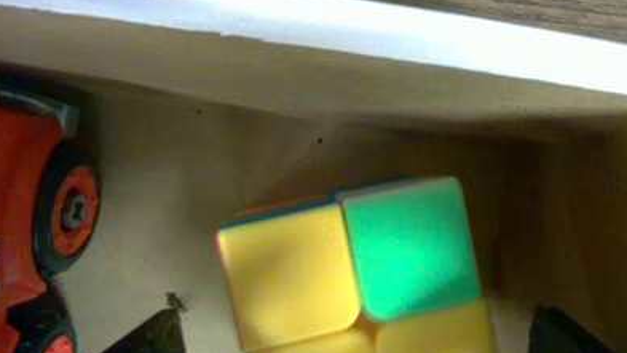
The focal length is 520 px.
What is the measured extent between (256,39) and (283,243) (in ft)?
0.142

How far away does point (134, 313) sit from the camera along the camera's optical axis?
15.1cm

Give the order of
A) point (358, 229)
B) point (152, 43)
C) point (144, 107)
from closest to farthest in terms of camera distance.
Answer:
1. point (152, 43)
2. point (358, 229)
3. point (144, 107)

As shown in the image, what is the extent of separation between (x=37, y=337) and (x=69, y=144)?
45mm

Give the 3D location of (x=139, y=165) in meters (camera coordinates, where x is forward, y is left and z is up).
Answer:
(0.149, 0.049, 0.003)

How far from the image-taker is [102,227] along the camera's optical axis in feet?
0.492

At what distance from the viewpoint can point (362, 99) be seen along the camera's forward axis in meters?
0.101

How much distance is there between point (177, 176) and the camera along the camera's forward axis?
150 mm

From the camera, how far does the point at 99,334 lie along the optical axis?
5.90 inches

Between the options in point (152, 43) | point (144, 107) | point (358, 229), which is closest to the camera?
point (152, 43)

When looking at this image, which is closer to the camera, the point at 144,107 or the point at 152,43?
the point at 152,43

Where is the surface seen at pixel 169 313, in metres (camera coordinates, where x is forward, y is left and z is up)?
(0.092, 0.025, -0.023)

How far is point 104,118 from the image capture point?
0.148 metres

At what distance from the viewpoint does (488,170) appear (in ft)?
0.500

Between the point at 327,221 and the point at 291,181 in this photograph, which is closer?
the point at 327,221

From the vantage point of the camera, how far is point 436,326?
96 millimetres

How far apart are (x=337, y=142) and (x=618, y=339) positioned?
0.278ft

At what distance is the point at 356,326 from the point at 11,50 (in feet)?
0.252

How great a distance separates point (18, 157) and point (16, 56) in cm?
2.4

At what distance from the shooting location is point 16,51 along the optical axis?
0.298 feet

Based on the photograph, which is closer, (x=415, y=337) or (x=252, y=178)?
(x=415, y=337)

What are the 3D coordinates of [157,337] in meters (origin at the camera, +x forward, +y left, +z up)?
(0.087, 0.025, -0.026)

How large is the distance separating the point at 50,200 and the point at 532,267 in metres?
0.126
